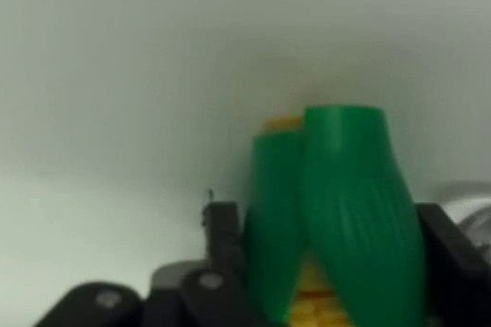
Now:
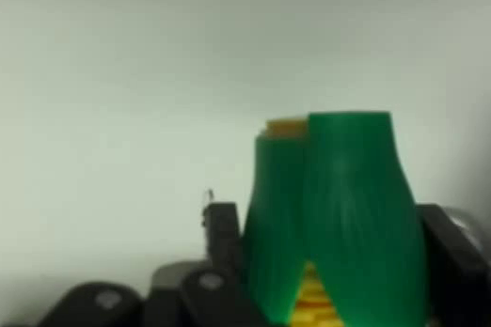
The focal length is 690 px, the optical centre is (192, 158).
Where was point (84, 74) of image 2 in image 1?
[4, 79]
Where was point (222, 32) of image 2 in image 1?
[192, 28]
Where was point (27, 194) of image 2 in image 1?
out of view
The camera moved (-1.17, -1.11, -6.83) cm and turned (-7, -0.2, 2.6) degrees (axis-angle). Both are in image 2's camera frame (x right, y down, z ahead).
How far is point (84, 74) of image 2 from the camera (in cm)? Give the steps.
Match in image 1: (4, 79)
Lens distortion: small
With the camera's turn undone = (4, 79) rotated by (7, 0.2, -2.6) degrees = (-3, 1)
Parallax in x = -3 - 84 = -87 px
Pixels from centre = -3 - 192 = -195 px
Depth = (focal length * move right - pixels from centre * move ahead) / parallax = (690 * (-1.17) - (-195) * (-6.83)) / (-87) = (-807.3 - 1331.85) / (-87) = -2139.15 / (-87) = 24.6 cm
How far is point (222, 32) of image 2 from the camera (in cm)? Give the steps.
Match in image 1: (192, 28)
Lens distortion: small
With the camera's turn undone = (192, 28) rotated by (7, 0.2, -2.6) degrees = (186, -62)
Parallax in y = -62 - 32 = -94 px
Pixels from centre = -62 - 158 = -220 px
Depth = (focal length * move down - pixels from centre * move ahead) / parallax = (690 * (-1.11) - (-220) * (-6.83)) / (-94) = (-765.9 - 1502.6) / (-94) = -2268.5 / (-94) = 24.1 cm
